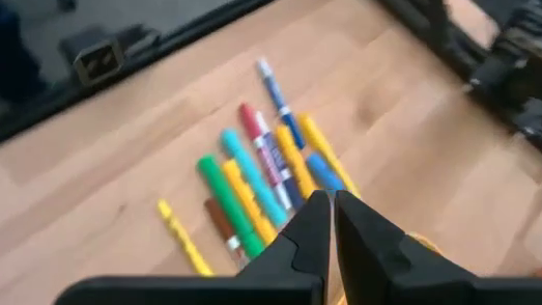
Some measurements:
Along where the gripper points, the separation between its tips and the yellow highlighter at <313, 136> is two hundred ninety millimetres.
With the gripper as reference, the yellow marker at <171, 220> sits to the left.
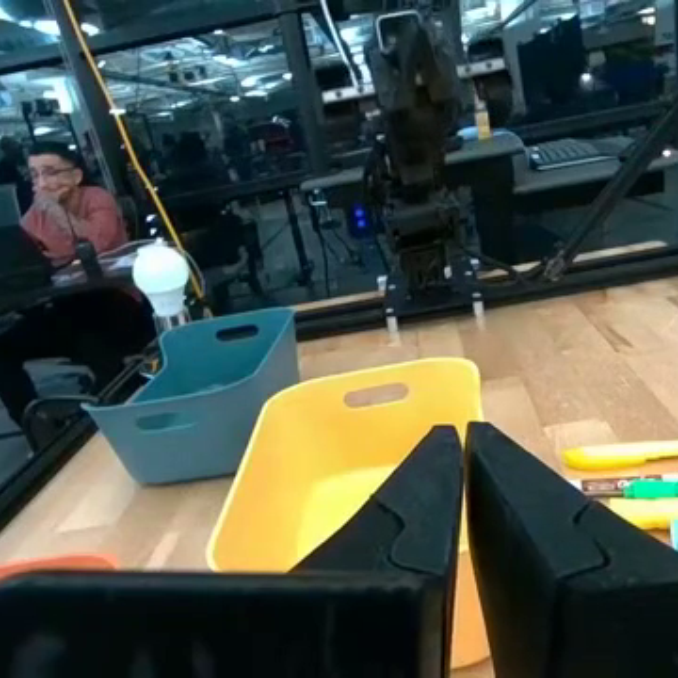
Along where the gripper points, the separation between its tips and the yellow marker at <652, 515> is one hundred eighty-eight millimetres.
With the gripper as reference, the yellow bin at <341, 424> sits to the left.
